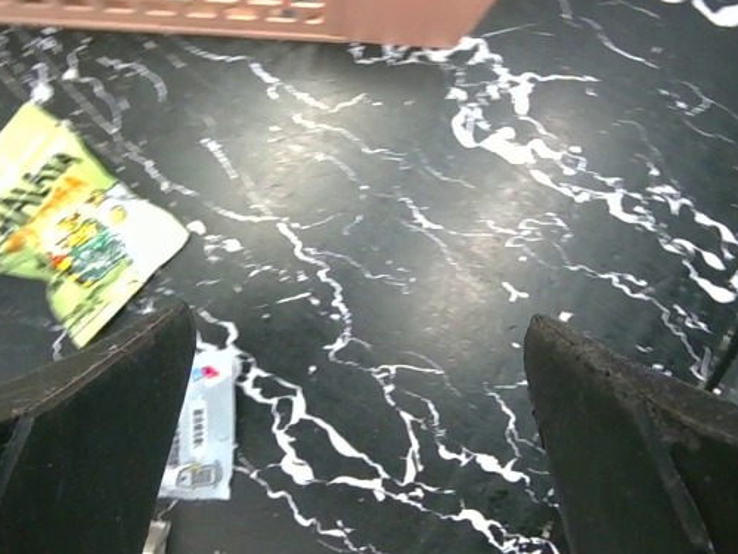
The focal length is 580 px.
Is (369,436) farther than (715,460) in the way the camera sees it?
Yes

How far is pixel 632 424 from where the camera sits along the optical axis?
0.091 metres

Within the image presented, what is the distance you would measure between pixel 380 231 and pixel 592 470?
231 millimetres

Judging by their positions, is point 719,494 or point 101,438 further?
point 101,438

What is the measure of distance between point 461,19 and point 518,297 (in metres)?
0.156

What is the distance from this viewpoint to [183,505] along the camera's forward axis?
324 millimetres

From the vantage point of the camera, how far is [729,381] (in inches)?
14.19

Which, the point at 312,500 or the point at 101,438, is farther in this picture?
the point at 312,500

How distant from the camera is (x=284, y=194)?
32.0 cm

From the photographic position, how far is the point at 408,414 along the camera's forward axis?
336 millimetres

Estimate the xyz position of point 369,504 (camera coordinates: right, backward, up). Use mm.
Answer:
(0, -336, -130)

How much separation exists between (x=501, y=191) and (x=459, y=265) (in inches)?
1.93

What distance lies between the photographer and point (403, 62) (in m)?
0.323

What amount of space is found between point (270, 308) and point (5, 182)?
0.150 meters

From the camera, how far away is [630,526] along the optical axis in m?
0.092

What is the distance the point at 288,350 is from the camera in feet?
1.068

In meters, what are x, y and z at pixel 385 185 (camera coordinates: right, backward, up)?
(0.010, -0.326, 0.052)

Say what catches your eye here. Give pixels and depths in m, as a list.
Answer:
- small white packet (202, 417): 0.302 m
- yellow-green packet (49, 225): 0.285 m
